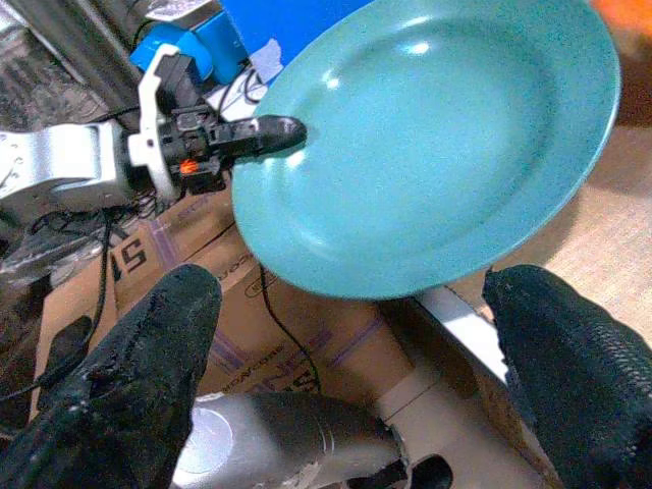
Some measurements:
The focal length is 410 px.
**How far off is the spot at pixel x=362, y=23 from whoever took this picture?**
About 28.3 cm.

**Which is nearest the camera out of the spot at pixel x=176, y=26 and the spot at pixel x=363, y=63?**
That's the spot at pixel x=363, y=63.

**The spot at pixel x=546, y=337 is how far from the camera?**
Depth: 7.5 cm.

